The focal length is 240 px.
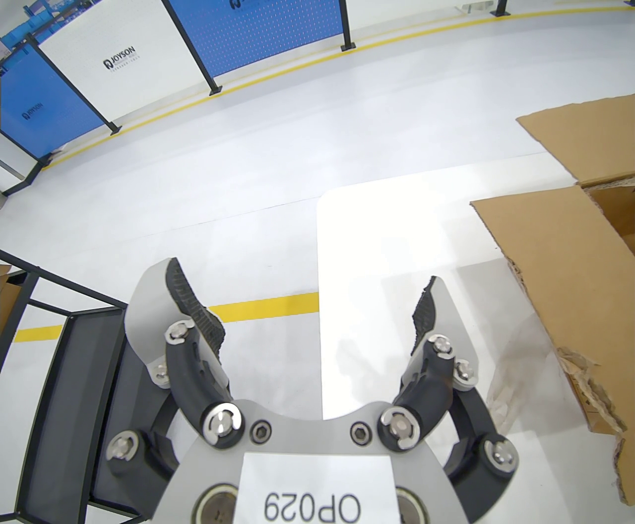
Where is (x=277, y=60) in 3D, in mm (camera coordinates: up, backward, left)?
(2030, -2240, 302)

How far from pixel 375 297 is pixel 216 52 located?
114.47 inches

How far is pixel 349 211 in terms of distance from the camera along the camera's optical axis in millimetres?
465

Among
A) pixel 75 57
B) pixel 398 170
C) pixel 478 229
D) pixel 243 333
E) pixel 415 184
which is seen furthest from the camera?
pixel 75 57

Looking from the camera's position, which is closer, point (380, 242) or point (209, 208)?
point (380, 242)

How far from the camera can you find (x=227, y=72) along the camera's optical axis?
2.30 meters

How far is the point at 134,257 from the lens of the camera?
152.4 centimetres

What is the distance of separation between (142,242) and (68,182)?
1.75 meters

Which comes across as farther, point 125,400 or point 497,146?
point 497,146

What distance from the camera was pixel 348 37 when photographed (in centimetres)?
208.4

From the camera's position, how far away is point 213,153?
72.92 inches

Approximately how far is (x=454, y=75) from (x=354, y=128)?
846mm

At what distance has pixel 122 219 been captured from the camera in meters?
1.75

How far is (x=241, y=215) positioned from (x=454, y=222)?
1.26 m

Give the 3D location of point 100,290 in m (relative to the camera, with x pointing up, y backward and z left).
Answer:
(-0.147, -1.465, 1.328)

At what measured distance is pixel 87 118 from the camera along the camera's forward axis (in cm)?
253.4

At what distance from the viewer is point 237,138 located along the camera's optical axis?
1858mm

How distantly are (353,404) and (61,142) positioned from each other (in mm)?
4355

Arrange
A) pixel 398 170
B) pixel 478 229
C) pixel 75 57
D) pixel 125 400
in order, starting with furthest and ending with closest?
pixel 75 57 > pixel 398 170 > pixel 125 400 > pixel 478 229

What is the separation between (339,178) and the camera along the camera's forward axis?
1.40 meters

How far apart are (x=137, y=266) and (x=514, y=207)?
70.96 inches

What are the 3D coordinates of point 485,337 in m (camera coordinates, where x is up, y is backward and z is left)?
(-0.094, -0.311, -0.240)

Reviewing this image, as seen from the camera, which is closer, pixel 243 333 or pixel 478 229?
pixel 478 229
